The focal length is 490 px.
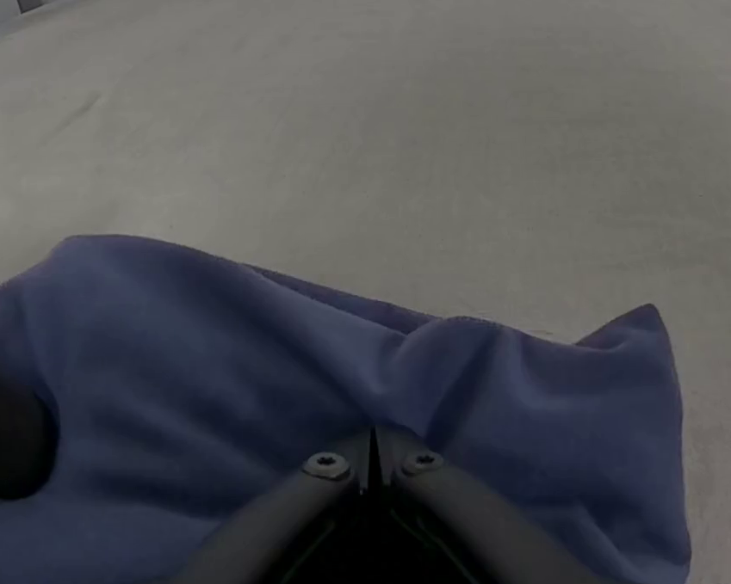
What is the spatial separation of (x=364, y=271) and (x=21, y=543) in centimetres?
15.2

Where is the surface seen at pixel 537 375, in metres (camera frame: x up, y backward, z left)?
(-0.023, -0.123, -0.045)

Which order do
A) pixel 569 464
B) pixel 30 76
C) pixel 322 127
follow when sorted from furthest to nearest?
pixel 30 76, pixel 322 127, pixel 569 464

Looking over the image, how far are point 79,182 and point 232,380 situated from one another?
8.33 inches

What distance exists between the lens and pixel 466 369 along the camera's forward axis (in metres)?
0.122

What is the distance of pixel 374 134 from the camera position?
0.254 meters

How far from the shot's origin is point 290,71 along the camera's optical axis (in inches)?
13.09

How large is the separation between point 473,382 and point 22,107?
19.74 inches

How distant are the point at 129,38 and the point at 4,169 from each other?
295mm

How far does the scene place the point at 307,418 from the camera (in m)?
0.127

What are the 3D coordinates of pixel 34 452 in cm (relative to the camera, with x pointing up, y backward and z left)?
(-5.3, -12.5, 10.1)

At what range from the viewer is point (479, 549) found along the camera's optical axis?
2.60 inches

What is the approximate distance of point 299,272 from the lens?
0.191 metres

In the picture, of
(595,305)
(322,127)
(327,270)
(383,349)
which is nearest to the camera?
(383,349)

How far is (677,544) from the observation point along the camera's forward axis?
0.097 m

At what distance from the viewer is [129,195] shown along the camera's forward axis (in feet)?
0.800

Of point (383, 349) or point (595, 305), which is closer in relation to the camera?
point (383, 349)

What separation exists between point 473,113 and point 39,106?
40.6 cm

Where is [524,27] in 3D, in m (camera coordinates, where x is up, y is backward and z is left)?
(0.215, -0.348, -0.132)

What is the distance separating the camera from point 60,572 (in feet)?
0.344

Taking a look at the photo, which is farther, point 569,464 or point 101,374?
point 101,374

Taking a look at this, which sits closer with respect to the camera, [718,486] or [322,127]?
[718,486]

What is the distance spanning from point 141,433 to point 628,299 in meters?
0.164
